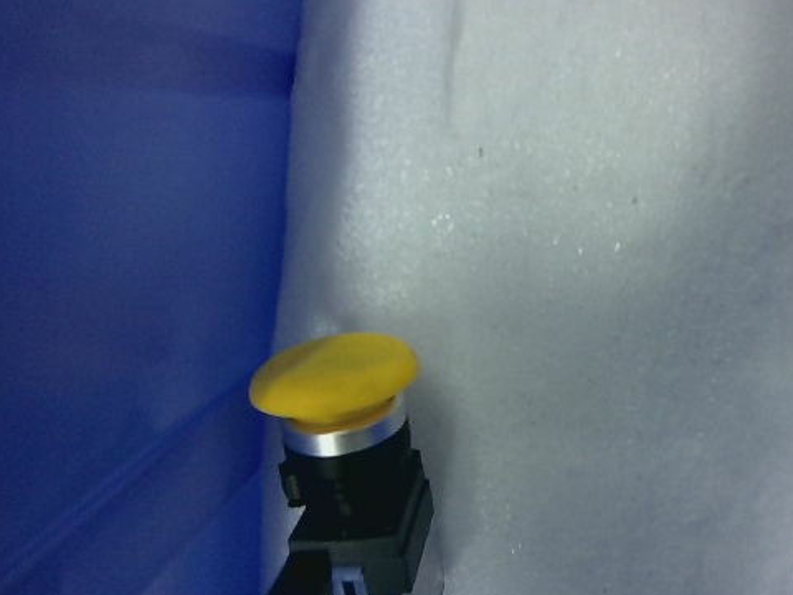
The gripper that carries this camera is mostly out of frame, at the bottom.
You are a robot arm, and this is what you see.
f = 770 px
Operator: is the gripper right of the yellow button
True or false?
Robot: True
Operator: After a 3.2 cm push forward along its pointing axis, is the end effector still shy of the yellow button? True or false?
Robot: False
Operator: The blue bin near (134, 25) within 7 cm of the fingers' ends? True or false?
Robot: False
